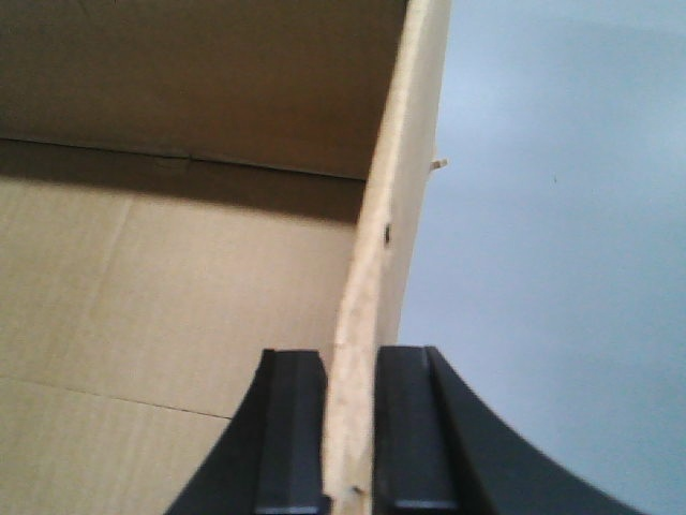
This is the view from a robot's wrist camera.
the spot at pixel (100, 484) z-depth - 28 cm
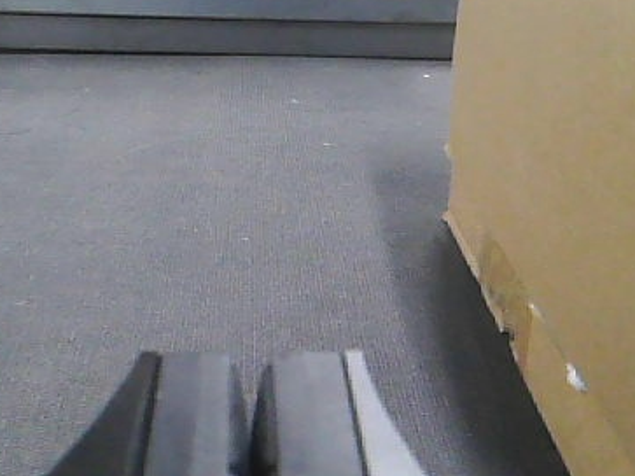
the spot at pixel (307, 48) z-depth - 94 cm
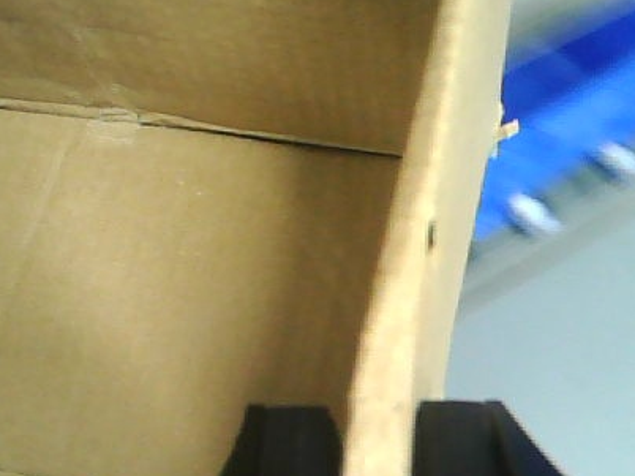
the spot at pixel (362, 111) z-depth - 30 cm
